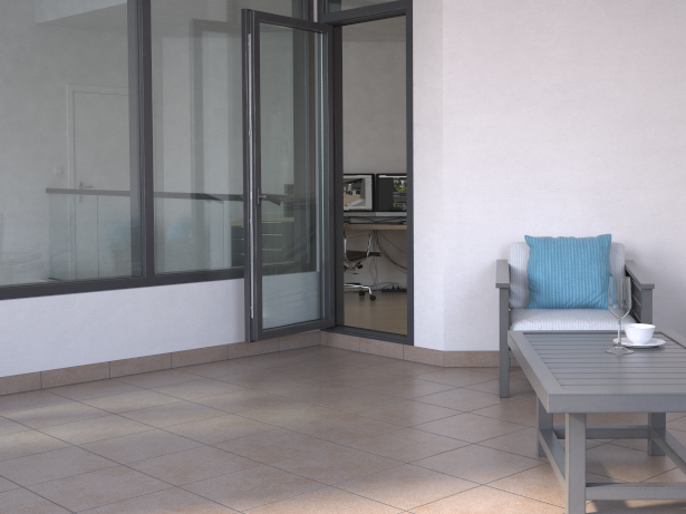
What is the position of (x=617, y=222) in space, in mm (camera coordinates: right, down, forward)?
(1630, -204, 5775)

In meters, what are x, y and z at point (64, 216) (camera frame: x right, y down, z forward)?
(-1.54, -0.23, 5.60)

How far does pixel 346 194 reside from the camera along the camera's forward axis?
1057cm

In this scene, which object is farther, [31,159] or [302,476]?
[31,159]

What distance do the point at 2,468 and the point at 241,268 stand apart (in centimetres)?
258

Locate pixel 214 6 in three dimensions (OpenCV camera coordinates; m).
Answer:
(-0.79, -1.56, 6.15)

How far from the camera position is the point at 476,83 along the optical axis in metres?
5.77

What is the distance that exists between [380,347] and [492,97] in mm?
1736

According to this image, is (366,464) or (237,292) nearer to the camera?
(366,464)

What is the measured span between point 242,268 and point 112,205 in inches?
39.0

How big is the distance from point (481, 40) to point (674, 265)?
1763 mm

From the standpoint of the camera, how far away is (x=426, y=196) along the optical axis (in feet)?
19.5

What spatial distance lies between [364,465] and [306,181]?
284cm

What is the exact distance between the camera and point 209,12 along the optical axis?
20.1ft

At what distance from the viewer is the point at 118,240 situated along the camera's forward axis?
5.82 metres

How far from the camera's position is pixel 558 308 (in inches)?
210

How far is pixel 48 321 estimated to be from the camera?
551cm

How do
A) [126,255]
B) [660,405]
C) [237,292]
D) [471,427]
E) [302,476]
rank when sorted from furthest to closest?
[237,292]
[126,255]
[471,427]
[302,476]
[660,405]

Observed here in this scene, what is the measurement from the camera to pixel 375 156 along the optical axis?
420 inches

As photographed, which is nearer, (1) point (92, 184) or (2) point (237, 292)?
(1) point (92, 184)

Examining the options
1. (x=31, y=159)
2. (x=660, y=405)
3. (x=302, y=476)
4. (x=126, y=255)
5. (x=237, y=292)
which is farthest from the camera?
(x=237, y=292)

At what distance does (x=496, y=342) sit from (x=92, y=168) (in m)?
2.55

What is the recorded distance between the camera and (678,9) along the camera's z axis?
5.65 metres
